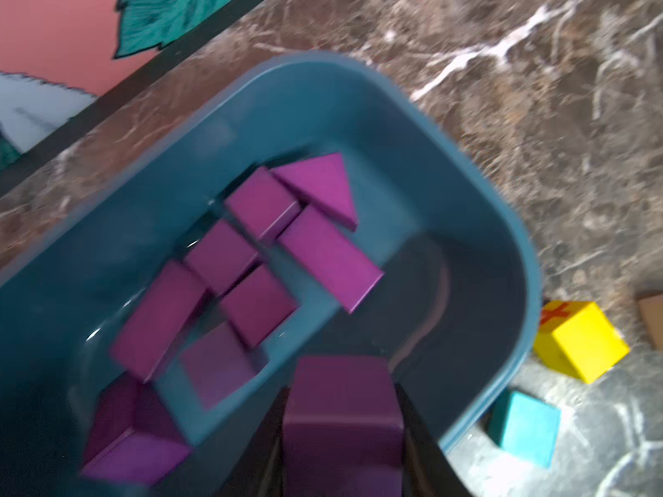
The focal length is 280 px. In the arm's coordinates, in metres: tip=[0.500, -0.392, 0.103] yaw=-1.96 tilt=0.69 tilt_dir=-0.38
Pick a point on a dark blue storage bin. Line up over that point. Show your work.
Dark blue storage bin: pixel (448, 314)
Going straight down, the gripper lands at: (341, 398)
Offset right in the image ≈ 0.061 m
Offset up in the image ≈ 0.025 m
Image right, in the arm's axes = (cos(yaw), sin(yaw)) = (cos(-1.96), sin(-1.96)) = (-0.379, -0.925)
Image up, in the arm's axes = (-sin(yaw), cos(yaw)) = (0.925, -0.379)
Move = offset right · image right + offset up · image up = 0.061 · (-0.379, -0.925) + 0.025 · (0.925, -0.379) = (0.000, -0.066) m
Goal = tip + move = (0.500, -0.392) + (0.000, -0.066) = (0.500, -0.458) m
Length of the move = √(0.000² + (-0.066)²) = 0.066 m
Lined up before the move (within 0.02 m)? 0.066 ≥ 0.02, so no
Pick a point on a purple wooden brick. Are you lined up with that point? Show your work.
Purple wooden brick: pixel (136, 447)
Going straight down, the gripper lands at: (341, 398)
Offset right in the image ≈ -0.102 m
Offset up in the image ≈ -0.034 m
Image right, in the arm's axes = (cos(yaw), sin(yaw)) = (cos(-1.96), sin(-1.96)) = (-0.379, -0.925)
Image up, in the arm's axes = (-sin(yaw), cos(yaw)) = (0.925, -0.379)
Move = offset right · image right + offset up · image up = -0.102 · (-0.379, -0.925) + (-0.034) · (0.925, -0.379) = (0.007, 0.107) m
Goal = tip + move = (0.500, -0.392) + (0.007, 0.107) = (0.507, -0.285) m
Length of the move = √(0.007² + 0.107²) = 0.107 m
Lined up (within 0.02 m)? 0.107 ≥ 0.02, so no
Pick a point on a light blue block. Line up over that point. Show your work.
Light blue block: pixel (526, 421)
Going straight down, the gripper lands at: (341, 398)
Offset right in the image ≈ 0.100 m
Offset up in the image ≈ -0.028 m
Image right, in the arm's axes = (cos(yaw), sin(yaw)) = (cos(-1.96), sin(-1.96)) = (-0.379, -0.925)
Image up, in the arm's axes = (-sin(yaw), cos(yaw)) = (0.925, -0.379)
Move = offset right · image right + offset up · image up = 0.100 · (-0.379, -0.925) + (-0.028) · (0.925, -0.379) = (-0.064, -0.082) m
Goal = tip + move = (0.500, -0.392) + (-0.064, -0.082) = (0.436, -0.474) m
Length of the move = √((-0.064)² + (-0.082)²) = 0.104 m
Lined up before the move (within 0.02 m)? 0.104 ≥ 0.02, so no
